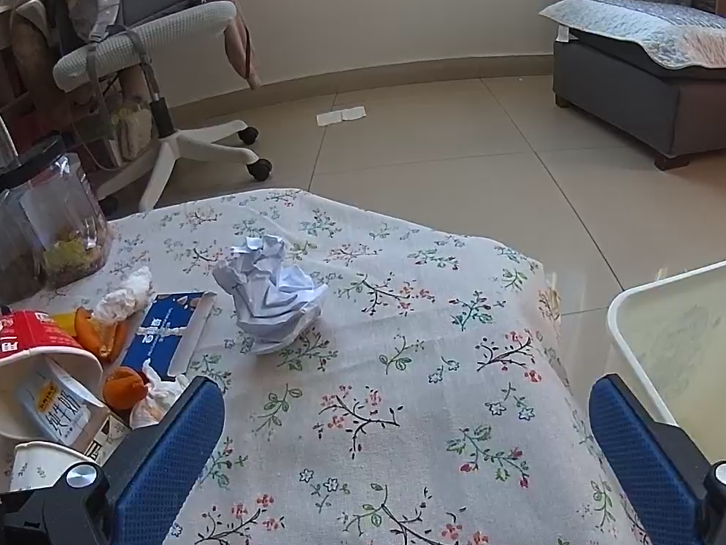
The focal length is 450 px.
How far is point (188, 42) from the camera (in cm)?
88.2
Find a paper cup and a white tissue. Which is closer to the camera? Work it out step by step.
Paper cup: at (50, 463), depth ≈ 20.0 cm
White tissue: at (277, 298), depth ≈ 32.9 cm
Comparison: 20.0 < 32.9
Closer to the camera: paper cup
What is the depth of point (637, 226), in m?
0.854
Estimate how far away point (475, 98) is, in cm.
153.5
